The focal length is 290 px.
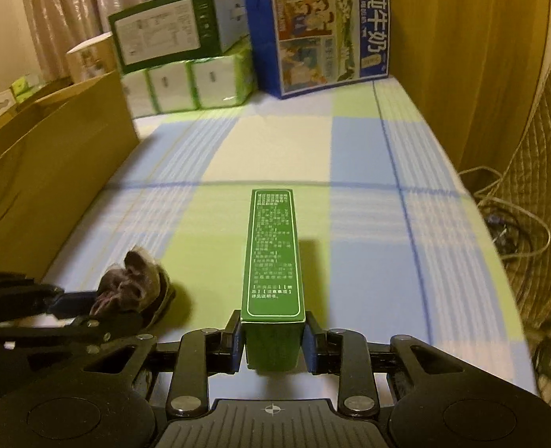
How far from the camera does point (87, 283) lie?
24.0 centimetres

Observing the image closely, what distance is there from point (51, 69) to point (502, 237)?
2484mm

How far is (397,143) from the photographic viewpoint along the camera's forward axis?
367mm

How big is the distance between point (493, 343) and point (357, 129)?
32.5 centimetres

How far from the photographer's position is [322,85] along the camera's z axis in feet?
1.678

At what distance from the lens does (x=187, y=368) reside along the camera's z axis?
70mm

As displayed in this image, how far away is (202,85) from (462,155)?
72.3cm

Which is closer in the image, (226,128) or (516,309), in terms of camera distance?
(516,309)

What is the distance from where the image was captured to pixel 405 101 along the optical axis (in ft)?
1.556

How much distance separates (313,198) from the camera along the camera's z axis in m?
0.298

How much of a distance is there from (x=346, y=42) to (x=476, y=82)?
39.9 centimetres

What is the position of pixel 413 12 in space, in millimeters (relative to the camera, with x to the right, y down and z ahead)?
(310, -488, 487)

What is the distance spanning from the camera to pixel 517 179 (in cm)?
59.0

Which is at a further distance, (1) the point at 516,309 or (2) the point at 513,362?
(1) the point at 516,309

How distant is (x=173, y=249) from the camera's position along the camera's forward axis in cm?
26.4

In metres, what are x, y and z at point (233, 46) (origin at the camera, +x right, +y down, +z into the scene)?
(-0.078, -0.338, 0.482)

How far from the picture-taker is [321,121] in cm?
42.1

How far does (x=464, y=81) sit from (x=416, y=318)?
69.6cm

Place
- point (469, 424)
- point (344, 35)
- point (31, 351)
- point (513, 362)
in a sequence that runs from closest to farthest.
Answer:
point (469, 424) < point (31, 351) < point (513, 362) < point (344, 35)

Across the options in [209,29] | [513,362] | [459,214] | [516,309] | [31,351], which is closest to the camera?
[31,351]

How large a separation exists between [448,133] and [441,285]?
26.09 inches

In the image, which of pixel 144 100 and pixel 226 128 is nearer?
pixel 226 128

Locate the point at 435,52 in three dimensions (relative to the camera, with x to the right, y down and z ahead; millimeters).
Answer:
(379, -419, 544)
